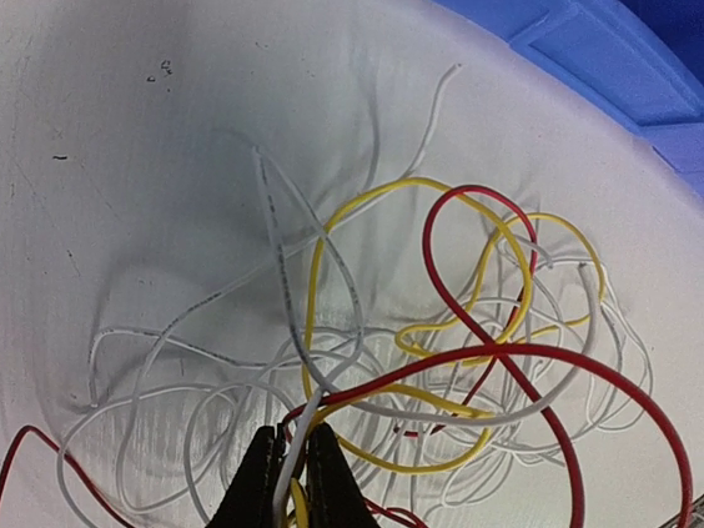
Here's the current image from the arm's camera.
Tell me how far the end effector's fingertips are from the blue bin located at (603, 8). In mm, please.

Roughly 138mm.

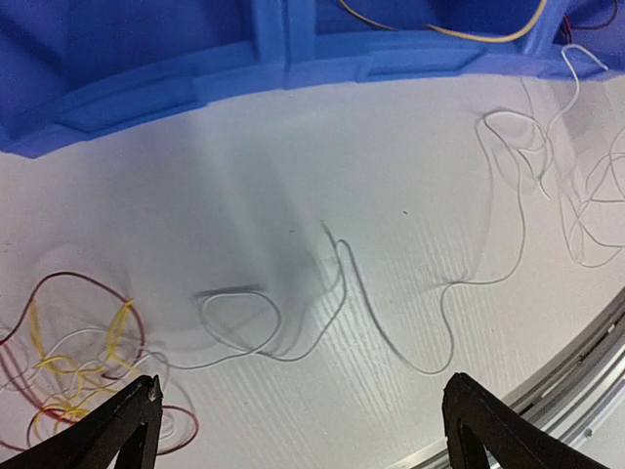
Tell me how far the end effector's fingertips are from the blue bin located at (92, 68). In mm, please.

Roughly 220mm.

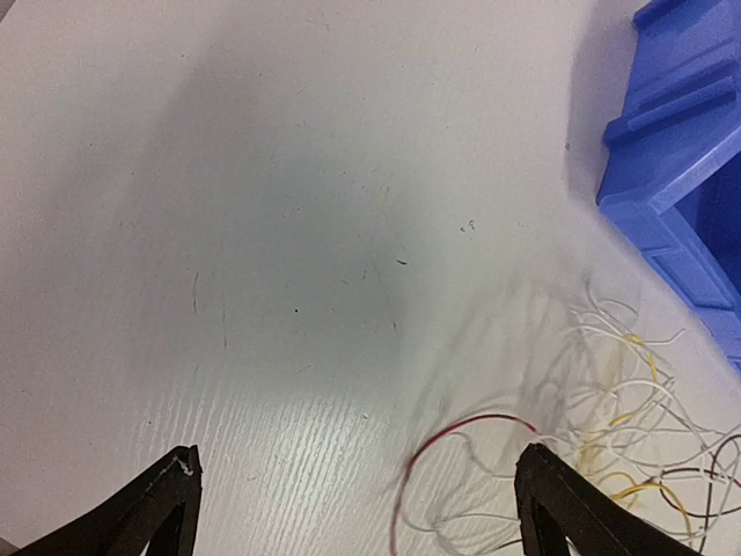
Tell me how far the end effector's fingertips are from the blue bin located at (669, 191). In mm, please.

Roughly 171mm.

